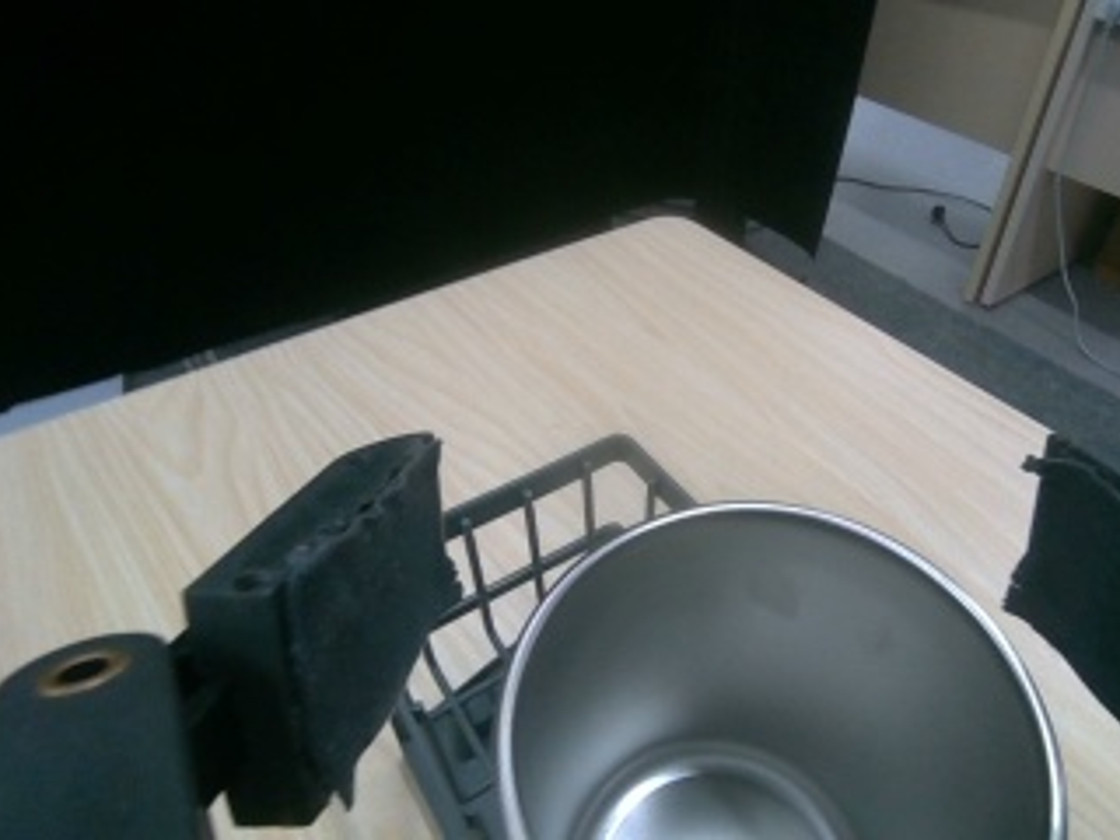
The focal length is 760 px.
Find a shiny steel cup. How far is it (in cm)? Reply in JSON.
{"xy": [768, 701], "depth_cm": 16.9}
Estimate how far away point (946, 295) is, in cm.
173.7
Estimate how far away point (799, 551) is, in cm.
15.4
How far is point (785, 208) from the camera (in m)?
1.625
